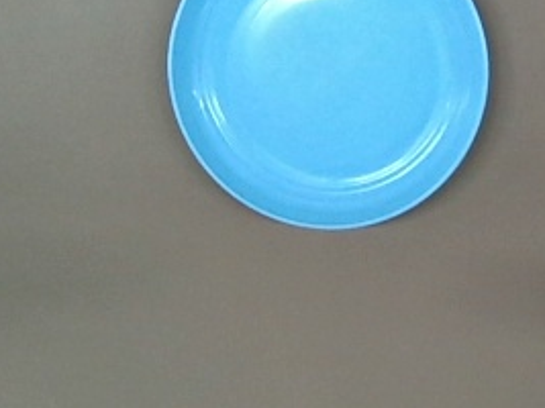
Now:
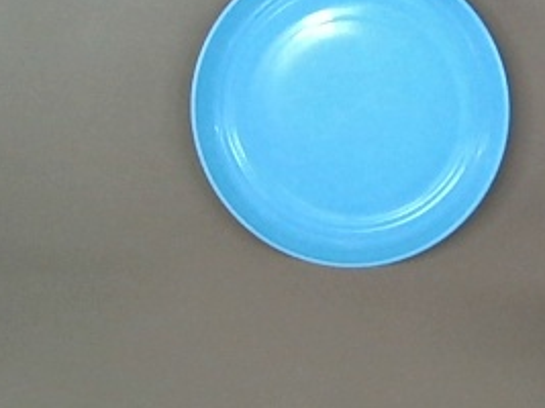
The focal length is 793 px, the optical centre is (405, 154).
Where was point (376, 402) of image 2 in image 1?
[368, 364]
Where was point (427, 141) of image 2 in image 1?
[408, 100]
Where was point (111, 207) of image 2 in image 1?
[95, 178]
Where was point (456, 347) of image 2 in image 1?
[446, 307]
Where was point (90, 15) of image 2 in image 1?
out of view
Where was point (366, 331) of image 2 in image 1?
[355, 293]
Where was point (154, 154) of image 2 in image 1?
[135, 123]
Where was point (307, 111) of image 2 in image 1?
[285, 74]
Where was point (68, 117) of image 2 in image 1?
[47, 90]
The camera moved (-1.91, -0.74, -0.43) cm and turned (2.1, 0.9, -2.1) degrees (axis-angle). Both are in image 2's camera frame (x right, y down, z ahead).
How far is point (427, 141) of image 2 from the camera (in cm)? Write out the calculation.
Match in image 1: (408, 100)
Lens distortion: small
Without the rotation = (408, 100) rotated by (-2.1, -0.9, 2.1) degrees = (397, 129)
Parallax in x = 397 − 427 = -30 px
Pixels from centre = 397 − 405 = -8 px
Depth = (focal length × move right − pixels from centre × move ahead) / parallax = (793 × (-1.91) − (-8) × (-0.43)) / (-30) = (-1514.63 − 3.44) / (-30) = -1518.07 / (-30) = 50.6 cm
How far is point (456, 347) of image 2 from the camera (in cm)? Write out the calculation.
Match in image 1: (446, 307)
Lens distortion: small
Without the rotation = (446, 307) rotated by (-2.1, -0.9, 2.1) degrees = (428, 338)
Parallax in x = 428 − 456 = -28 px
Pixels from centre = 428 − 405 = 23 px
Depth = (focal length × move right − pixels from centre × move ahead) / parallax = (793 × (-1.91) − 23 × (-0.43)) / (-28) = (-1514.63 − (-9.89)) / (-28) = -1504.74 / (-28) = 53.7 cm
